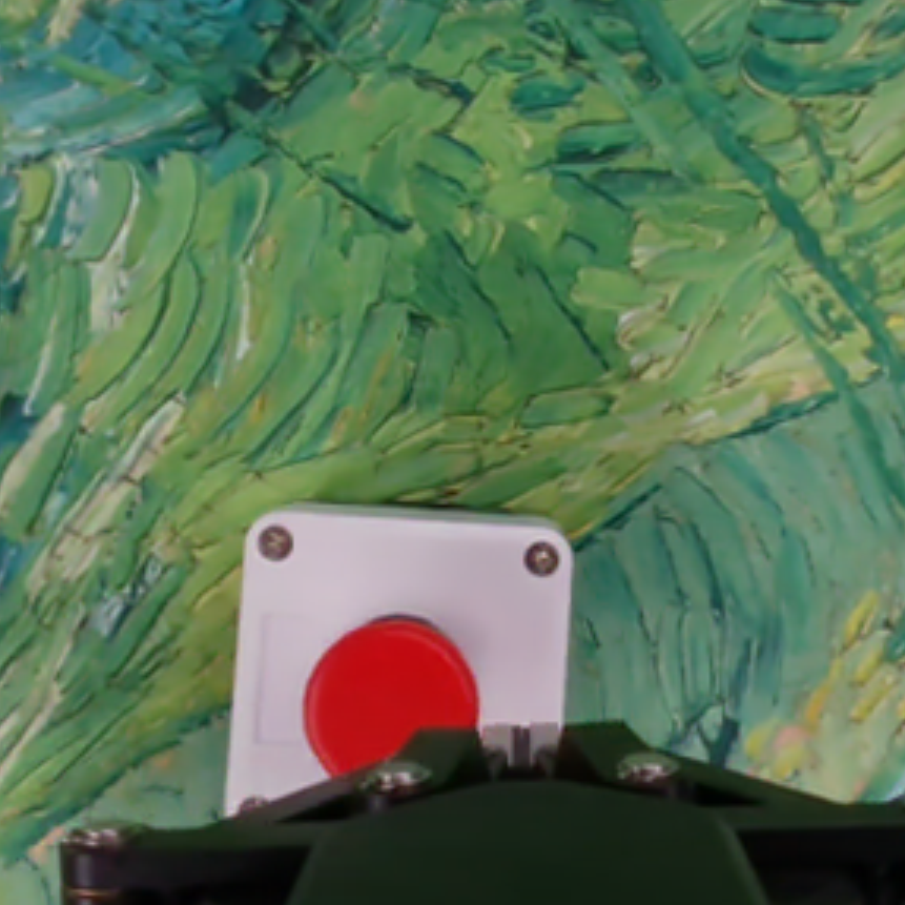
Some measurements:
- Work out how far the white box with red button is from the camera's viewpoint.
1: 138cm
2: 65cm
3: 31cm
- 3
